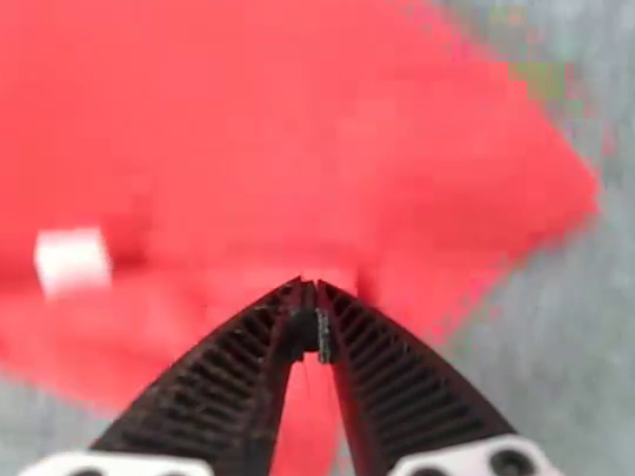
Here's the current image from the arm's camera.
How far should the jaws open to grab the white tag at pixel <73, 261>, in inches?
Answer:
0.9 inches.
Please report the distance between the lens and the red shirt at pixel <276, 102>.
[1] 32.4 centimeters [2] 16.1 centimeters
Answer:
2
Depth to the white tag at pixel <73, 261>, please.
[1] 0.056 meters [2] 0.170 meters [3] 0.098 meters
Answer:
2
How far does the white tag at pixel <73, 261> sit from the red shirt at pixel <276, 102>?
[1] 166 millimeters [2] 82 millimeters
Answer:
2
